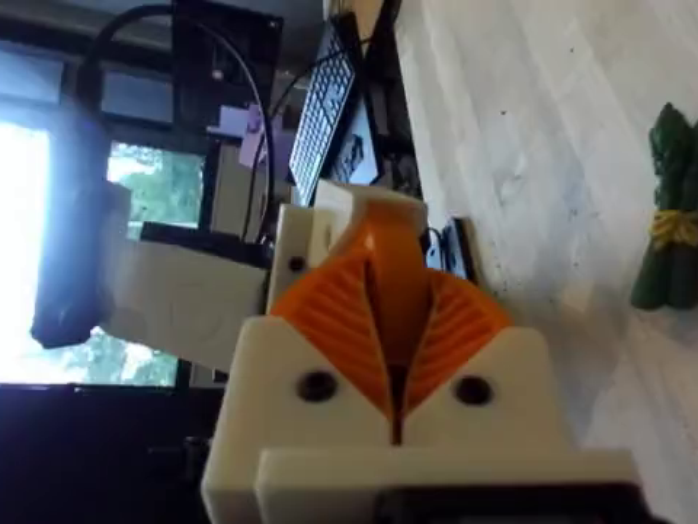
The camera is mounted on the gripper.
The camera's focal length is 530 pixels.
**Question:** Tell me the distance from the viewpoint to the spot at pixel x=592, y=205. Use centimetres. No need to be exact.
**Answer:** 33 cm

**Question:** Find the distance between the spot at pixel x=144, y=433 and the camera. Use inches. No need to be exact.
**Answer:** 69 in

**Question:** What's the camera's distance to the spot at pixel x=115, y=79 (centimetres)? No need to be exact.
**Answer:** 298 cm

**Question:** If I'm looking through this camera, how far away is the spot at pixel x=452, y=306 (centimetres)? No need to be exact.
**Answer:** 17 cm

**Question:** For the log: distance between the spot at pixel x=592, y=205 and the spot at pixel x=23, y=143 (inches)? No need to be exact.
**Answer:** 125 in

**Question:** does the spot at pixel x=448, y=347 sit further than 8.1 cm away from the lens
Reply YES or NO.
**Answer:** YES

